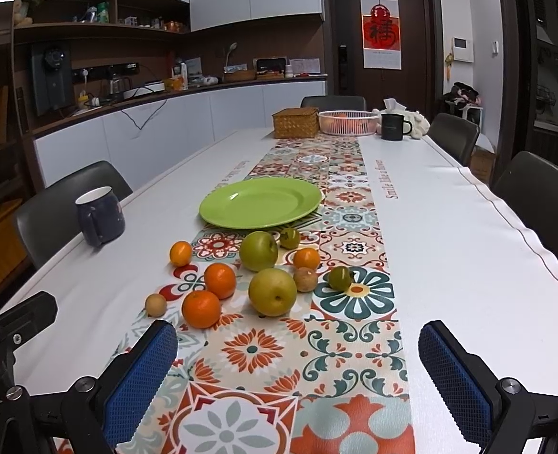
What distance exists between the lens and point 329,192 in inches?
22.90

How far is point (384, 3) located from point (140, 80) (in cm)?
208.6

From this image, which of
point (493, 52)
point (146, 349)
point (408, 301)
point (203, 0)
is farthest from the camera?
point (203, 0)

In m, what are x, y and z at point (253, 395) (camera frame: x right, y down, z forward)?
(-0.023, 0.140, 0.216)

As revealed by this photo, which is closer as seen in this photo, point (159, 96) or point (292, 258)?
point (292, 258)

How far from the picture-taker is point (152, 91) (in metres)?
1.391

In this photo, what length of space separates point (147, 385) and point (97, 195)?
0.526m

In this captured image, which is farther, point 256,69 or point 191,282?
point 256,69

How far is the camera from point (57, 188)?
0.555 m

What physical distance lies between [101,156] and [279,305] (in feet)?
4.035

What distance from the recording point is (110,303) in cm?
33.1

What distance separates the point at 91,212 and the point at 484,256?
0.631 meters

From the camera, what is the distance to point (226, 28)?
1951mm

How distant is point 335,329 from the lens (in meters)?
0.274

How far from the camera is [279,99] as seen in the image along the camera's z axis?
2049 mm

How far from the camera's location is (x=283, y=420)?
0.193 m

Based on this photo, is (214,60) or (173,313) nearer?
(173,313)

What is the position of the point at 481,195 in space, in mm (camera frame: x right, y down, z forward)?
(439, -72, 531)

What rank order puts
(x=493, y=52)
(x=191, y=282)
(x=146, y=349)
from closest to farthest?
(x=146, y=349)
(x=191, y=282)
(x=493, y=52)

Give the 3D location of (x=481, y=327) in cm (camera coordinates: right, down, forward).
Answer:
(21.1, 10.5, 24.2)

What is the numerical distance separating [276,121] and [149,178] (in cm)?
81.7

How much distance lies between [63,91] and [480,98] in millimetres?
2800

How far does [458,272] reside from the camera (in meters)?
0.325
